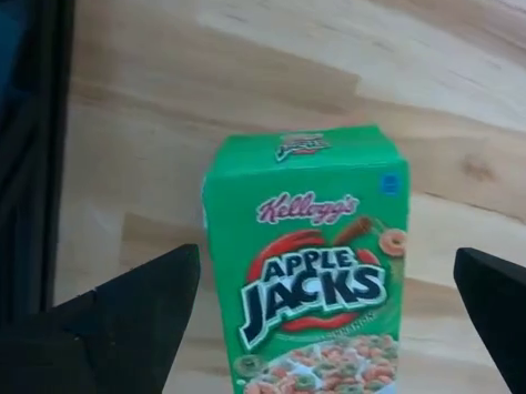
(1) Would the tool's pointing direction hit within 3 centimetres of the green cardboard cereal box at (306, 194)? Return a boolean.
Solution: true
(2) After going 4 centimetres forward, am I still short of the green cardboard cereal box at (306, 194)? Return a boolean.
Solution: false
